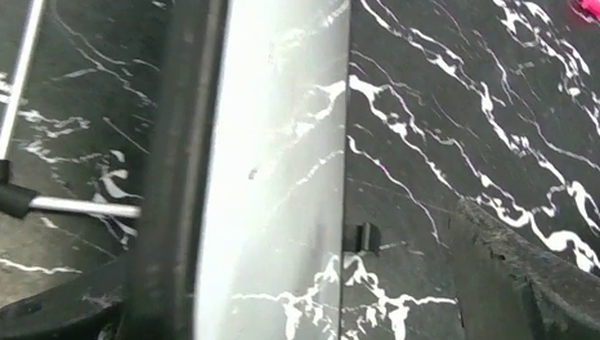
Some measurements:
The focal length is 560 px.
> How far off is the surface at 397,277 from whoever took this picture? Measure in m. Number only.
0.294
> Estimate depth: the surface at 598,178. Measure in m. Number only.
0.395
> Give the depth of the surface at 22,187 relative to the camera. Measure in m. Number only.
0.229
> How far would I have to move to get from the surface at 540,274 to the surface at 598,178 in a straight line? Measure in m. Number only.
0.358
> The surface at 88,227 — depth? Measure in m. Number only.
0.236
